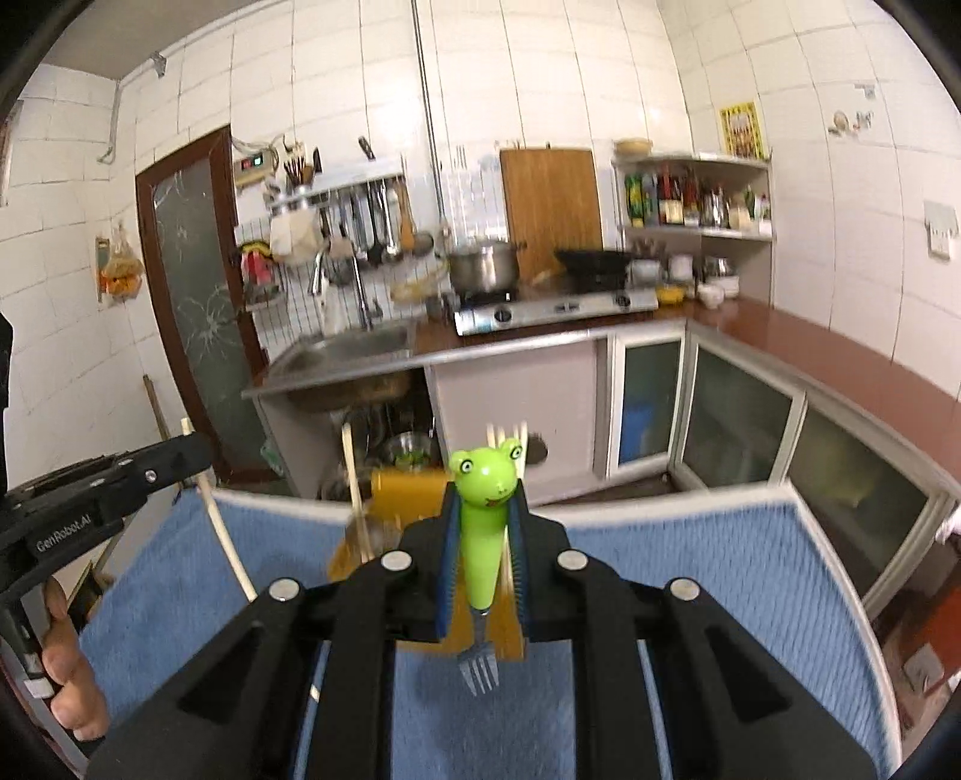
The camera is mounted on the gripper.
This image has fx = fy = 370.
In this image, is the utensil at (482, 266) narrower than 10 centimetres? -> No
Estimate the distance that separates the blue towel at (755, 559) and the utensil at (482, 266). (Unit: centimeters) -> 108.5 centimetres
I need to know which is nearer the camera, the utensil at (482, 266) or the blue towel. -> The blue towel
